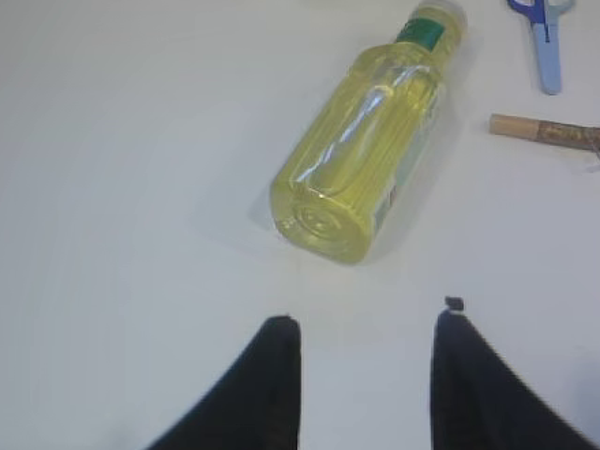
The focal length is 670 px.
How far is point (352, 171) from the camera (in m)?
0.368
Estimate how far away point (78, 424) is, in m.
0.342
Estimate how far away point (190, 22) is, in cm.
52.7
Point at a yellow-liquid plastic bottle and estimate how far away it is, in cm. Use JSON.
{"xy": [336, 187], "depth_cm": 36.0}
